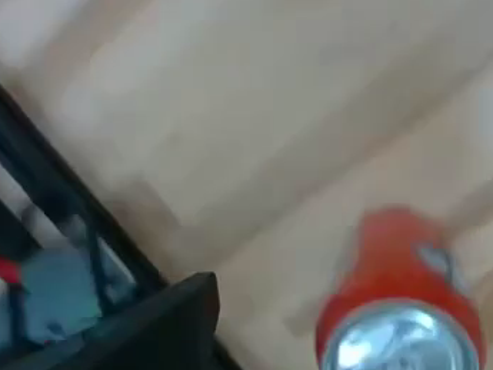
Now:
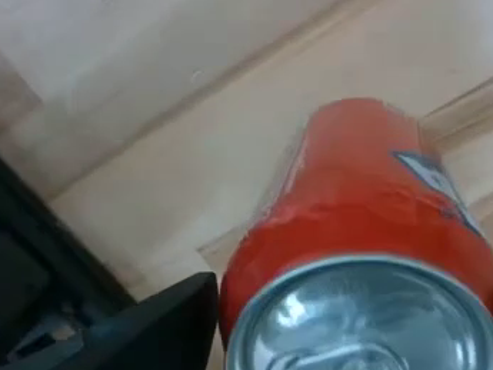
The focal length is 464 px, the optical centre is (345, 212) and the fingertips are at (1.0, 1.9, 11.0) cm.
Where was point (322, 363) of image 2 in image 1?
[375, 368]
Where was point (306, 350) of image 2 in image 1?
[366, 361]
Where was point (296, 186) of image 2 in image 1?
[353, 267]
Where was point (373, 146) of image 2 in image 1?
[399, 241]
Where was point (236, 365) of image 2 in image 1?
out of view
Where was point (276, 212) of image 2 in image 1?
[344, 284]
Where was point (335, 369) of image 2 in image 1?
out of view
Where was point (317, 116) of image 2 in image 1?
[366, 221]
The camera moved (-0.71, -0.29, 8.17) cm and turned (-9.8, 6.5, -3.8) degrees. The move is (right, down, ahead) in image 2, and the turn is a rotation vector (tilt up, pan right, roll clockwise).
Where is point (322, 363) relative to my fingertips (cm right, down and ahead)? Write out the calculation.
Same point in image 1: (375, 368)
Lens distortion: small
Without the rotation = (375, 368) rotated by (9.8, -6.5, 3.8) degrees = (315, 284)
Shift in y = 284 - 363 = -79 px
Pixels from centre = 284 - 212 = 72 px
Depth = (focal length * move down - pixels from centre * move ahead) / shift = (464 * (-0.29) - 72 * 8.17) / (-79) = (-134.56 - 588.24) / (-79) = -722.8 / (-79) = 9.1 cm
Right of the camera = (x - centre x) * depth / focal length = (322 - 345) * 9.1 / 464 = -0.5 cm
Down from the camera = (y - centre y) * depth / focal length = (363 - 212) * 9.1 / 464 = 3.0 cm
From the fingertips = (right, down, depth) - fingertips = (-0.5, 3.0, 9.1) - (1.0, 1.9, 11.0) = (-1.5, 1.1, -1.9) cm
Would the fingertips close on that exact spot? yes
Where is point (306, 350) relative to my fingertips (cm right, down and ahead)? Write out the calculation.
Same point in image 1: (366, 361)
Lens distortion: small
Without the rotation = (366, 361) rotated by (9.8, -6.5, 3.8) degrees = (306, 277)
Shift in y = 277 - 350 = -73 px
Pixels from centre = 277 - 212 = 65 px
Depth = (focal length * move down - pixels from centre * move ahead) / shift = (464 * (-0.29) - 65 * 8.17) / (-73) = (-134.56 - 531.05) / (-73) = -665.61 / (-73) = 9.1 cm
Right of the camera = (x - centre x) * depth / focal length = (306 - 345) * 9.1 / 464 = -0.8 cm
Down from the camera = (y - centre y) * depth / focal length = (350 - 212) * 9.1 / 464 = 2.7 cm
From the fingertips = (right, down, depth) - fingertips = (-0.8, 2.7, 9.1) - (1.0, 1.9, 11.0) = (-1.8, 0.8, -1.9) cm
Would the fingertips close on that exact spot? yes
